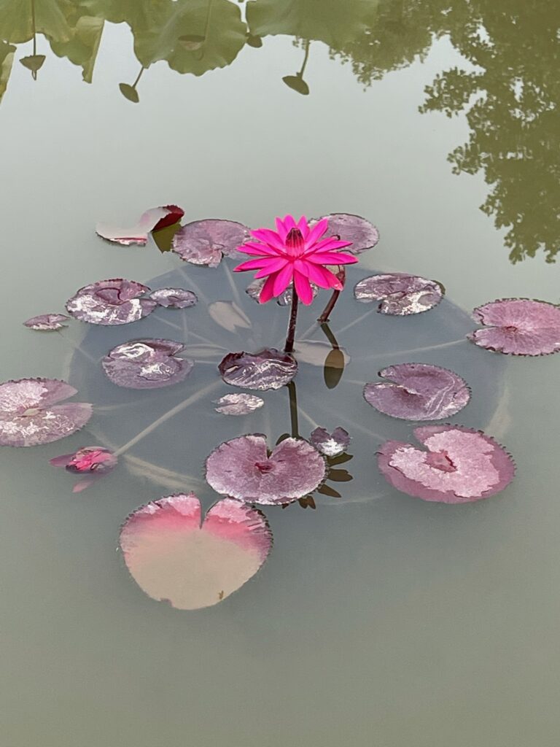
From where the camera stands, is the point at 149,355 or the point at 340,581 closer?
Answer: point at 340,581
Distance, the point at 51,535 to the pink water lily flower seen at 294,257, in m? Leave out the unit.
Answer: 0.59
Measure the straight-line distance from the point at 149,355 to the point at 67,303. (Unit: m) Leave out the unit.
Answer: 0.24
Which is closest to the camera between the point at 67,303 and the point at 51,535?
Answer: point at 51,535
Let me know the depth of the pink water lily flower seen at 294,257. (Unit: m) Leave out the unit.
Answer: 2.06
